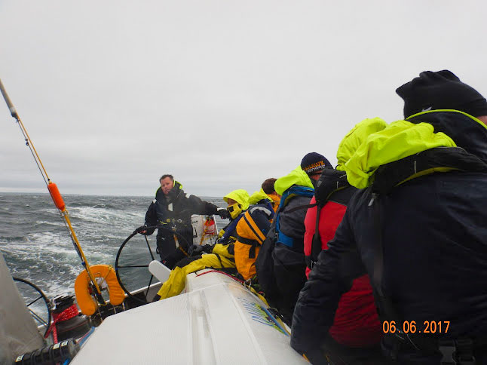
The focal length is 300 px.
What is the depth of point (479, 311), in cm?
87.5
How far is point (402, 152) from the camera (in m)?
0.904
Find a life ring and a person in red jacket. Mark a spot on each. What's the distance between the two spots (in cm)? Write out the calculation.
Life ring: at (84, 287), depth ≈ 292.0 cm
Person in red jacket: at (360, 298), depth ≈ 130.5 cm
Difference across the image ≈ 214.0 cm
Depth difference = 292.0 - 130.5 = 161.5 cm
Straight-line distance = √(difference across the image² + depth difference²) = √(214.0² + 161.5²) = 268.1 cm
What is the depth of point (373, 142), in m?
0.928
